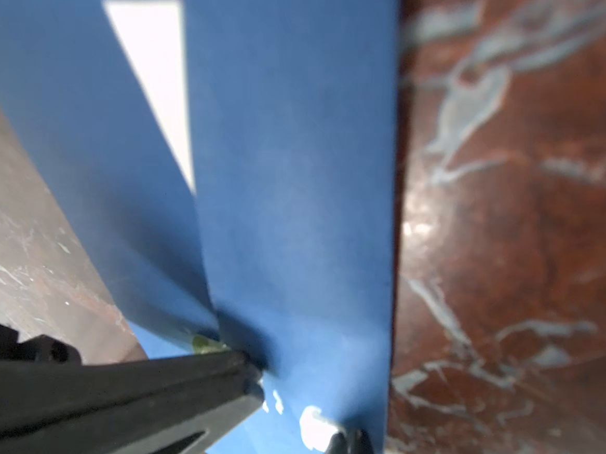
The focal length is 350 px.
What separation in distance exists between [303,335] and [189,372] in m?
0.03

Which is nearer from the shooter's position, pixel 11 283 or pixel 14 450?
pixel 14 450

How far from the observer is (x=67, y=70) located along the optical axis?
0.249 ft

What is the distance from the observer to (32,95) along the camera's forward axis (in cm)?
8.9

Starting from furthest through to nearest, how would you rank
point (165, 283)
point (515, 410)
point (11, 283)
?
1. point (11, 283)
2. point (165, 283)
3. point (515, 410)

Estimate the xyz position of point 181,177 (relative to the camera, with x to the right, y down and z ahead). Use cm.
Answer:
(-2.3, -0.9, 7.3)

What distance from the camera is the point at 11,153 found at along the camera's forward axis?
0.12 m

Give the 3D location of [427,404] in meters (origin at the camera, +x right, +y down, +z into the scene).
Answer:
(0.026, 0.034, 0.068)

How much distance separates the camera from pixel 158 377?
0.08 m

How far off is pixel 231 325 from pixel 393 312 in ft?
0.17

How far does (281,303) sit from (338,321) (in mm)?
14

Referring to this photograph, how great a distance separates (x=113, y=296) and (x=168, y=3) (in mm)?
115

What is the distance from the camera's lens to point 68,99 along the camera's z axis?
0.08 meters

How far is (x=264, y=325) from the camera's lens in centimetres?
8.4

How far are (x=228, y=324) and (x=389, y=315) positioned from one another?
51 millimetres

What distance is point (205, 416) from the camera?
8.3cm

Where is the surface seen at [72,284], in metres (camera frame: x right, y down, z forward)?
(-0.099, 0.024, 0.165)

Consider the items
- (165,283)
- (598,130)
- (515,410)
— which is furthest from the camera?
(165,283)

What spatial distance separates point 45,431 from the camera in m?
0.07

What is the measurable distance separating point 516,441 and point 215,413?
6.5 cm

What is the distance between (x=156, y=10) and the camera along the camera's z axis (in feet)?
0.18

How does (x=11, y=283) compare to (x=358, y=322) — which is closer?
(x=358, y=322)
